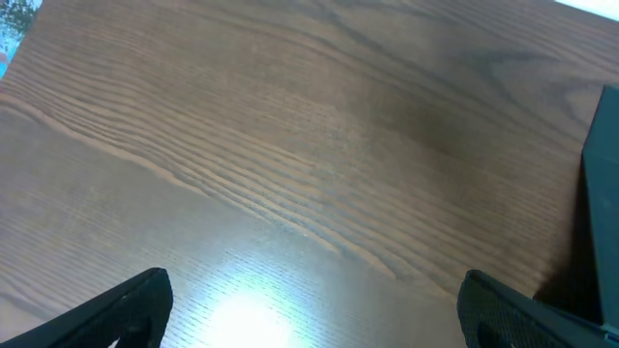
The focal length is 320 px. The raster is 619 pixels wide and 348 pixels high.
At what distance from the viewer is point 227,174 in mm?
349

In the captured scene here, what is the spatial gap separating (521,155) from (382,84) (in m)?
0.17

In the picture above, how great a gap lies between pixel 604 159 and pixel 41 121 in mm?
632

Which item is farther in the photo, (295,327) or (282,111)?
(282,111)

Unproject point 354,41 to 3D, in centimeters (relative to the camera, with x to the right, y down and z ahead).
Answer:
(4.9, -15.4, 36.1)

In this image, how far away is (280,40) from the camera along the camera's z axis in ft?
1.20

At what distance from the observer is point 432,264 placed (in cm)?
32.5

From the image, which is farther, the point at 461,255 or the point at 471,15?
the point at 471,15

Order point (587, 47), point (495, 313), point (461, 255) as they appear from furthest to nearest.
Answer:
point (587, 47)
point (461, 255)
point (495, 313)

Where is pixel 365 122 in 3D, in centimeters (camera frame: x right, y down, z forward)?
(5.9, -5.8, 34.8)

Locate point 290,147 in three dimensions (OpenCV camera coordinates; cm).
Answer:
(-2.4, -3.0, 34.9)

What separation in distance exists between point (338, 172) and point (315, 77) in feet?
0.37

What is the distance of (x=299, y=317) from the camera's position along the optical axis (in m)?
0.33

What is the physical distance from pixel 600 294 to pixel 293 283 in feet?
0.86

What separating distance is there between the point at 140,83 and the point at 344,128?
0.806ft

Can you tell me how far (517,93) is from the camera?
344 mm

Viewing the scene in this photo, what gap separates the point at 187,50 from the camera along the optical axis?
37.1 cm

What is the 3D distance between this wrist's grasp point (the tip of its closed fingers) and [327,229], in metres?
0.24

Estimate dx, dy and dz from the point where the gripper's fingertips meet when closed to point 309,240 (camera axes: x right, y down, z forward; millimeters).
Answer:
(-2, 36, 240)

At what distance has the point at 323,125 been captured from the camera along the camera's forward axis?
35.0 cm

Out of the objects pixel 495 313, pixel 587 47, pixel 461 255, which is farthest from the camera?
pixel 587 47

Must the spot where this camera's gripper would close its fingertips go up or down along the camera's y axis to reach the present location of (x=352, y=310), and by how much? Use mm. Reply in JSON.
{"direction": "down", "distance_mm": 107}

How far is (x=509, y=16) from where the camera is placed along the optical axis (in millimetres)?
356

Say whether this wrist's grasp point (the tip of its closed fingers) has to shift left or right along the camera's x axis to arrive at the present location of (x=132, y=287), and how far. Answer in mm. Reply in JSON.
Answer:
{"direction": "left", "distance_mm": 44}

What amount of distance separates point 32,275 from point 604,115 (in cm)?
65.1

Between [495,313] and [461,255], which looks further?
[461,255]

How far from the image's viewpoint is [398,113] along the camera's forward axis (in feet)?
1.14
